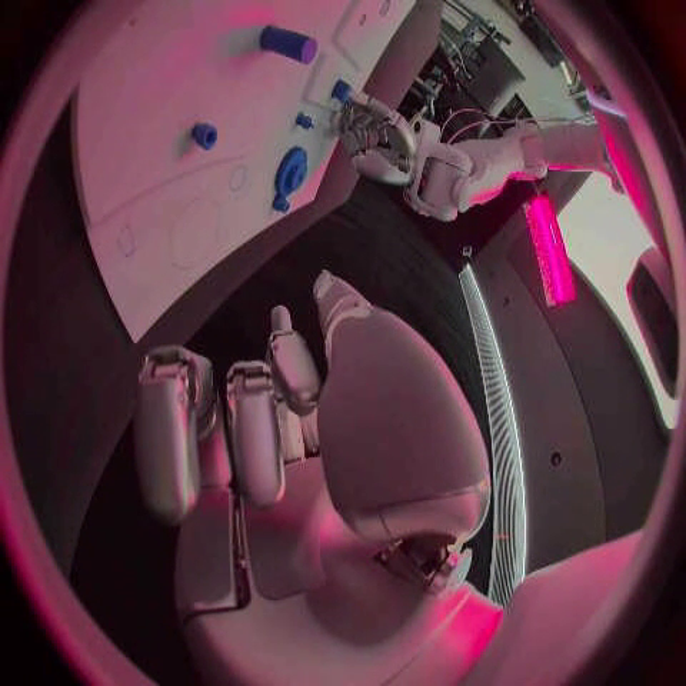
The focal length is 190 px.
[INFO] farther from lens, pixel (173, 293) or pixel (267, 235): pixel (267, 235)
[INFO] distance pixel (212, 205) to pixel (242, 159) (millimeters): 46
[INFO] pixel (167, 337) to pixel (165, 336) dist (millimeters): 6
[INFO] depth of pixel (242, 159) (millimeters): 143
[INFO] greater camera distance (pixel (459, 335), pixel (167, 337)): pixel (459, 335)
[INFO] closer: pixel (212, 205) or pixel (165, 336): pixel (212, 205)
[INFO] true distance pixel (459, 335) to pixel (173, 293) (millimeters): 2127
